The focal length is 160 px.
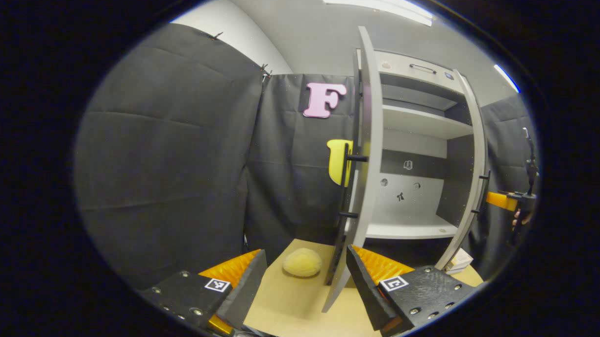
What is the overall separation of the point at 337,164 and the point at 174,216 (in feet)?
3.169

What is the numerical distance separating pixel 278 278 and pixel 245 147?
0.935 meters

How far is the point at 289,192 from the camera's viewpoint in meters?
1.062

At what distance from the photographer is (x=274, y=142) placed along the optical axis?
3.453 feet

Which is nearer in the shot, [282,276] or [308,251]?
[282,276]

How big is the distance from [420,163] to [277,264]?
3.146ft

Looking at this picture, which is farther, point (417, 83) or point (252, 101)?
point (252, 101)

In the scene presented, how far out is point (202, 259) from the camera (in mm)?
614

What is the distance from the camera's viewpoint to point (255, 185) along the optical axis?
1080mm

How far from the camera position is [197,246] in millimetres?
614

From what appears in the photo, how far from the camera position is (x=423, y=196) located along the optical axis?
0.593 metres

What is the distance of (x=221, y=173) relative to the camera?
0.833m

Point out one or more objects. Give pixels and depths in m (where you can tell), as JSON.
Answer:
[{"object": "table", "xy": [291, 306]}, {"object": "cabinet", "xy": [419, 140], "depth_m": 0.594}]

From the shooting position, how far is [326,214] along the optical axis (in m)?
0.989

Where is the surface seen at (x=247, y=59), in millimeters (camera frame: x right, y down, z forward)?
(-403, -960, 878)

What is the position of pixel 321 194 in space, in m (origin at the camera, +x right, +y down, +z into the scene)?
(0.138, 0.191, 0.997)

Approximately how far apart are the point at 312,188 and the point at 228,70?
3.456 feet

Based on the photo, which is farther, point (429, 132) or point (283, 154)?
point (283, 154)
